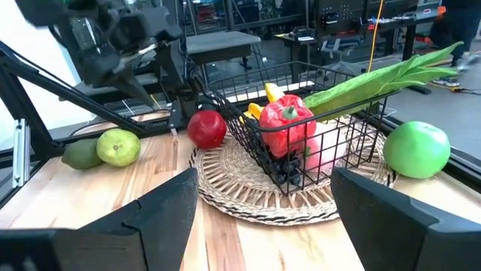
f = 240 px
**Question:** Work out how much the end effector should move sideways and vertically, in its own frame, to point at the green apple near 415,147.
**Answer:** Right 22.4 centimetres and down 7.7 centimetres

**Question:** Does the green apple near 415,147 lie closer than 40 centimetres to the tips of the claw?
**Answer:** Yep

